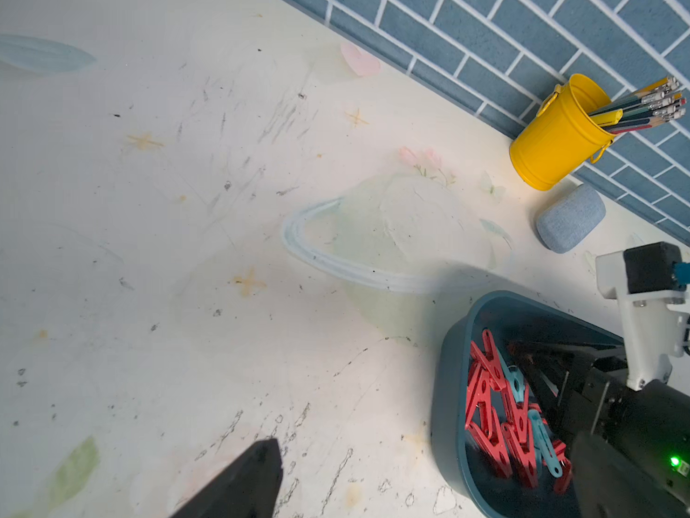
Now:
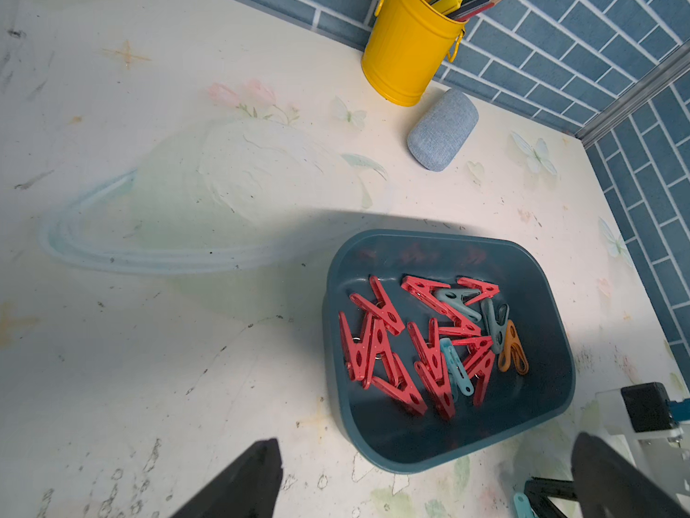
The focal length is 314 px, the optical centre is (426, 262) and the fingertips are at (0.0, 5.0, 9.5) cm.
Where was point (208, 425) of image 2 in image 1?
[342, 408]
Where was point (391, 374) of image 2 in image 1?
[485, 426]
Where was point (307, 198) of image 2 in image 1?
[448, 248]
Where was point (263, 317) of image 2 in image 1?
[396, 335]
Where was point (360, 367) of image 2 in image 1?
[465, 408]
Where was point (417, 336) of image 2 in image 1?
[508, 398]
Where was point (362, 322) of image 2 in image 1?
[471, 368]
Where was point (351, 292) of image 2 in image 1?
[471, 339]
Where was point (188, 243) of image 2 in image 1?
[361, 259]
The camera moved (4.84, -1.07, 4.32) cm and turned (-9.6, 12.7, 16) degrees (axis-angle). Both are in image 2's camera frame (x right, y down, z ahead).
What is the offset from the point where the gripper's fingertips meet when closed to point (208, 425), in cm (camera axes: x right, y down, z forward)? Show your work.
In image 1: (342, 408)
Lens distortion: small
Without the rotation = (342, 408) rotated by (9.6, -12.7, -16) degrees = (309, 383)
Shift in x = 309 - 208 = 101 px
Pixels from centre = 309 - 426 = -117 px
Depth = (focal length * move right - pixels from centre * move ahead) / shift = (314 * 4.84 - (-117) * 4.32) / 101 = (1519.76 - (-505.44)) / 101 = 2025.2 / 101 = 20.1 cm
Right of the camera ≈ -14.0 cm
Down from the camera ≈ 9.7 cm
Offset = (right, down, depth) - fingertips = (-14.0, 9.7, 20.1) - (0.0, 5.0, 9.5) = (-14.0, 4.7, 10.6) cm
Between the fingers? no
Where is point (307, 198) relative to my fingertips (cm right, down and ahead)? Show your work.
In image 1: (448, 248)
Lens distortion: small
Without the rotation = (448, 248) rotated by (9.6, -12.7, -16) degrees = (366, 199)
Shift in x = 366 - 307 = 59 px
Pixels from centre = 366 - 426 = -60 px
Depth = (focal length * move right - pixels from centre * move ahead) / shift = (314 * 4.84 - (-60) * 4.32) / 59 = (1519.76 - (-259.2)) / 59 = 1778.96 / 59 = 30.2 cm
Right of the camera ≈ -11.4 cm
Down from the camera ≈ -5.8 cm
Offset = (right, down, depth) - fingertips = (-11.4, -5.8, 30.2) - (0.0, 5.0, 9.5) = (-11.4, -10.8, 20.7) cm
Between the fingers? no
